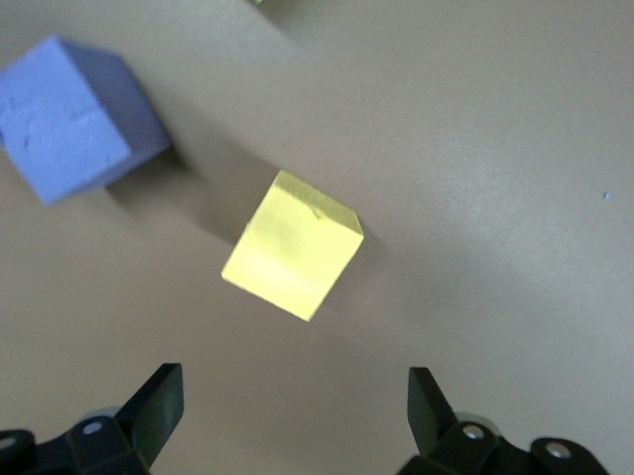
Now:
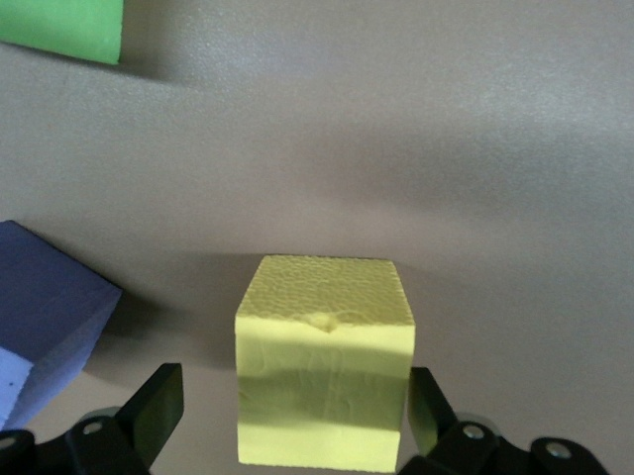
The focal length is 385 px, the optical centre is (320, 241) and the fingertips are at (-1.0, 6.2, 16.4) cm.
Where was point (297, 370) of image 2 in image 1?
[290, 230]
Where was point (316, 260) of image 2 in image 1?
[312, 188]
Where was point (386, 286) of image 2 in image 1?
[351, 218]
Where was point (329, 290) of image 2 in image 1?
[320, 202]
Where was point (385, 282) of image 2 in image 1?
[350, 216]
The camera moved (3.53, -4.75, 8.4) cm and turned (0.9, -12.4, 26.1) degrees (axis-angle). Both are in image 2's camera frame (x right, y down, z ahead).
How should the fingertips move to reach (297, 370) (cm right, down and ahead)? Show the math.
Match in image 1: (290, 230)
Lens distortion: small
Corrected for the turn = (290, 230) rotated by (-0.9, 12.4, -26.1) degrees = (370, 231)
Shift in y = 231 - 370 = -139 px
Pixels from centre = 231 - 241 = -10 px
Depth = (focal length * move down - pixels from centre * move ahead) / shift = (385 * (-4.75) - (-10) * 8.4) / (-139) = (-1828.75 - (-84)) / (-139) = -1744.75 / (-139) = 12.6 cm
Right of the camera = (x - centre x) * depth / focal length = (297 - 320) * 12.6 / 385 = -0.8 cm
Down from the camera = (y - centre y) * depth / focal length = (370 - 241) * 12.6 / 385 = 4.2 cm
Offset = (right, down, depth) - fingertips = (-0.8, 4.2, 12.6) - (-1.0, 6.2, 16.4) = (0.2, -2.0, -3.8) cm
Would the fingertips close on that exact spot? no
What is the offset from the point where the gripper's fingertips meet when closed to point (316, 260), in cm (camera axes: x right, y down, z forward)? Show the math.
Match in image 1: (312, 188)
Lens distortion: small
Corrected for the turn = (312, 188) rotated by (-0.9, 12.4, -26.1) degrees = (372, 184)
Shift in y = 184 - 260 = -76 px
Pixels from centre = 184 - 241 = -57 px
Depth = (focal length * move down - pixels from centre * move ahead) / shift = (385 * (-4.75) - (-57) * 8.4) / (-76) = (-1828.75 - (-478.8)) / (-76) = -1349.95 / (-76) = 17.8 cm
Right of the camera = (x - centre x) * depth / focal length = (316 - 320) * 17.8 / 385 = -0.2 cm
Down from the camera = (y - centre y) * depth / focal length = (260 - 241) * 17.8 / 385 = 0.9 cm
Offset = (right, down, depth) - fingertips = (-0.2, 0.9, 17.8) - (-1.0, 6.2, 16.4) = (0.8, -5.3, 1.4) cm
Would the fingertips close on that exact spot? no
